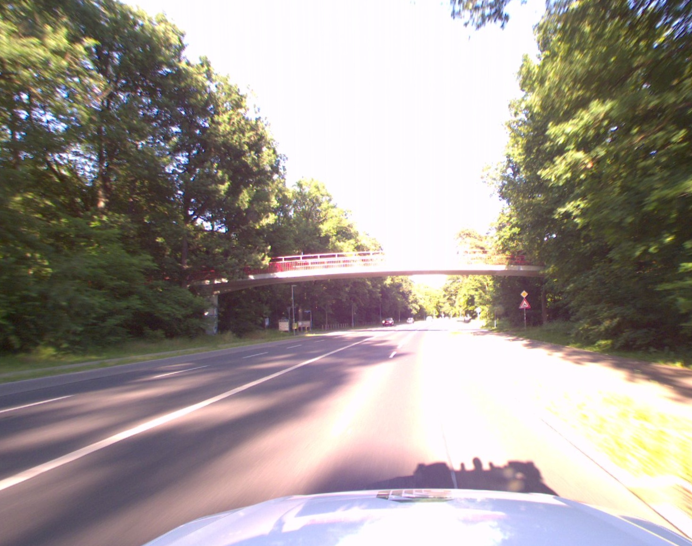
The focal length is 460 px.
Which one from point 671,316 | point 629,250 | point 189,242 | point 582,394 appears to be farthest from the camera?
point 189,242

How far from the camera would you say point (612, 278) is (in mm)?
18235

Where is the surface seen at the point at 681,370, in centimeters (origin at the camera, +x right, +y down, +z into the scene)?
(853, 240, 1033)

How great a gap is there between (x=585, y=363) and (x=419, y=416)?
8.78 metres

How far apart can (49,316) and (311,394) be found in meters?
16.9

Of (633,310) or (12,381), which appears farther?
(633,310)

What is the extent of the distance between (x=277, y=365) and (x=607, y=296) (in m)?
13.4

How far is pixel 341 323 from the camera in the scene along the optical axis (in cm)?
7572

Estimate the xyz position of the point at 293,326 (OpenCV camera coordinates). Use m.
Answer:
(-6.67, 7.42, 63.00)

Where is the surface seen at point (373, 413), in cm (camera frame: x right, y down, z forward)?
(48, 226, 724)

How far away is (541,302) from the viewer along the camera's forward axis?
141 feet

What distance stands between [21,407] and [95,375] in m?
4.95

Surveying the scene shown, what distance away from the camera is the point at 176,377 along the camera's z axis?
12.8 metres

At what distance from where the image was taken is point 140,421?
7.31 metres

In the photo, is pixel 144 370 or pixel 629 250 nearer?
pixel 629 250

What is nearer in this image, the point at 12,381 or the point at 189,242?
the point at 12,381

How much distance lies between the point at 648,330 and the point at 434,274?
27.0 meters

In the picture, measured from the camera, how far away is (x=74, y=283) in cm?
2225

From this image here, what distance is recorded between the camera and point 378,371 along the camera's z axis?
43.3 ft

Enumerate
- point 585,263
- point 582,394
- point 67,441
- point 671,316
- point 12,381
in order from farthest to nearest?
point 585,263 → point 671,316 → point 12,381 → point 582,394 → point 67,441

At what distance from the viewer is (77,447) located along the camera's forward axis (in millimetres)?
5969

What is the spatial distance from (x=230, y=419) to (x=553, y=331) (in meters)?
26.2

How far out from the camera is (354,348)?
23.4 meters
